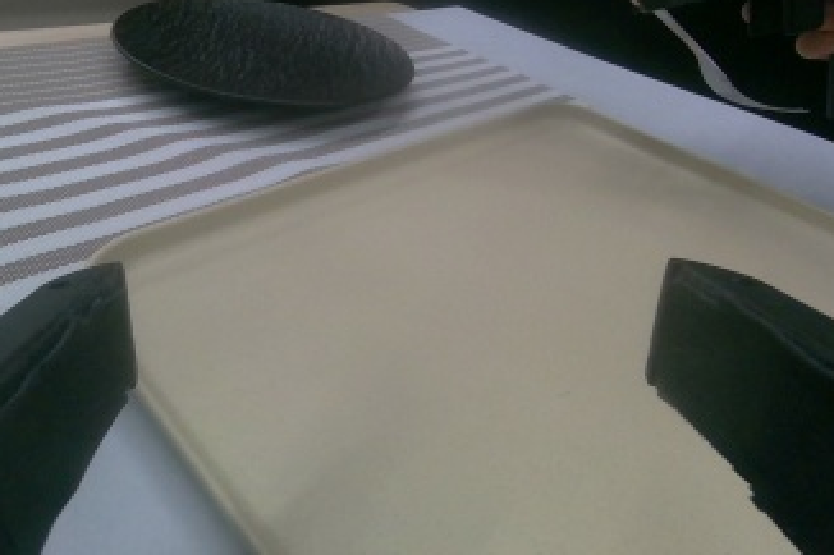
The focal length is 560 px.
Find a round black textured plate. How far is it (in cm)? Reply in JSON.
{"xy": [254, 49], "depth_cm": 42.0}
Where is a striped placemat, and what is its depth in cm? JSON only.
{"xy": [62, 152], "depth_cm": 27.9}
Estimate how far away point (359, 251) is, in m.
0.247
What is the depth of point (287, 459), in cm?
16.2
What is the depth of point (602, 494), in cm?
16.9
